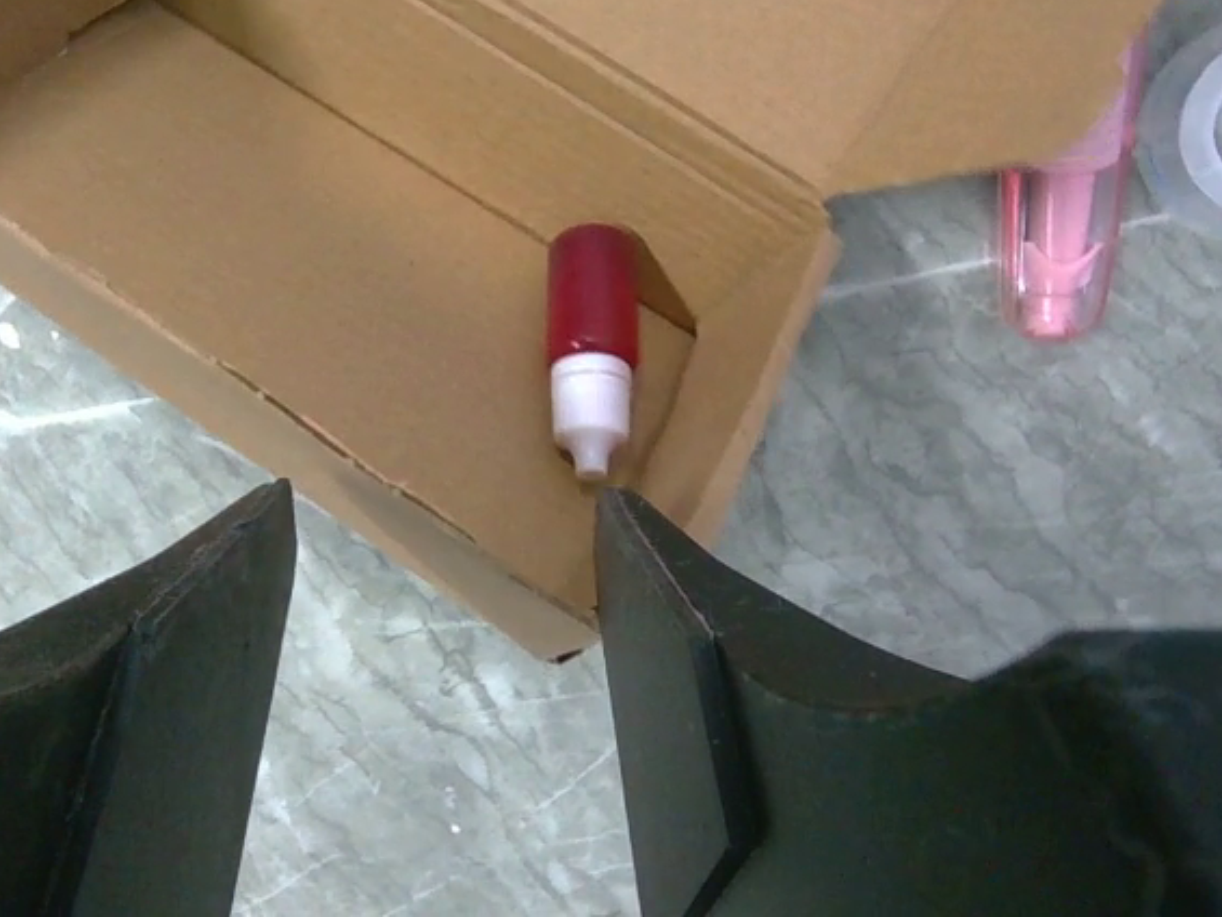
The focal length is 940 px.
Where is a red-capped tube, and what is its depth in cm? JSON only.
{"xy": [595, 247], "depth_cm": 20.9}
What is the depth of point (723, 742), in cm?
7.4
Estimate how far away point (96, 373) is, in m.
0.265
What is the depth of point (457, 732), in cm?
25.7
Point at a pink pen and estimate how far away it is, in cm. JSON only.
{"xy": [1060, 197], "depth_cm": 20.1}
